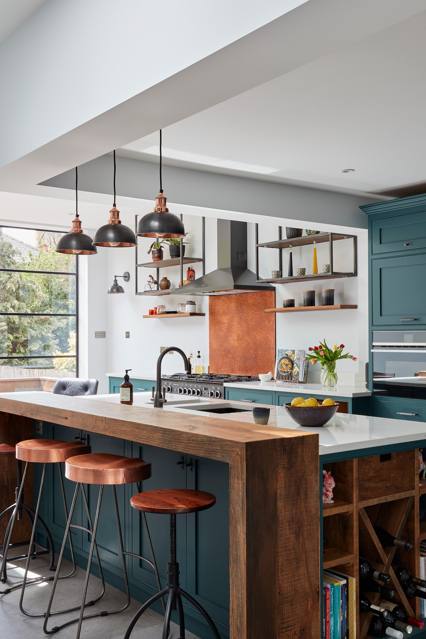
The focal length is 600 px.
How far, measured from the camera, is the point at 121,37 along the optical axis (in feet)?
7.91

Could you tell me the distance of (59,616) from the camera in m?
2.88

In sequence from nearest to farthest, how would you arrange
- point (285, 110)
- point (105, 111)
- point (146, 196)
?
point (105, 111)
point (285, 110)
point (146, 196)

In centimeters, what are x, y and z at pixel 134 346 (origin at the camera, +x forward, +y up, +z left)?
(866, -39, 114)

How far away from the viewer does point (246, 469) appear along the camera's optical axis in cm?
199

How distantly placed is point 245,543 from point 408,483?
982mm

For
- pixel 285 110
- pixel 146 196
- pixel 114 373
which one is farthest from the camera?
pixel 114 373

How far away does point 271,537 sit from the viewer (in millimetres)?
2056

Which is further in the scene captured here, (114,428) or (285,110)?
(285,110)

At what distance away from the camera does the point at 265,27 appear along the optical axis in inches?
71.5

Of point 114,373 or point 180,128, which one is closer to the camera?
point 180,128

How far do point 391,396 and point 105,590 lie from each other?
2.78 metres

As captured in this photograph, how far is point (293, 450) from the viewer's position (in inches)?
83.9

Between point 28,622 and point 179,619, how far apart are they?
828mm

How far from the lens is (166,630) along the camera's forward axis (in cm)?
219

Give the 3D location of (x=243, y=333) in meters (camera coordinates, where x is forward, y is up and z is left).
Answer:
(6.78, -0.16, -0.34)

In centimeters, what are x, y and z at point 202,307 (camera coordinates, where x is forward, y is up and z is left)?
(751, 15, 13)

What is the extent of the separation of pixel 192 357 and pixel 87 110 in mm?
5175

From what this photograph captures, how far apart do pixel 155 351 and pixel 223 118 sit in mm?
5136

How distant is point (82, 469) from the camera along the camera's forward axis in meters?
2.58

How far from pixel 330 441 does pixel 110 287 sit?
21.3 ft

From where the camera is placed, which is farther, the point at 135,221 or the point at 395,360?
the point at 135,221

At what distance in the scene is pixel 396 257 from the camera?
5.04m
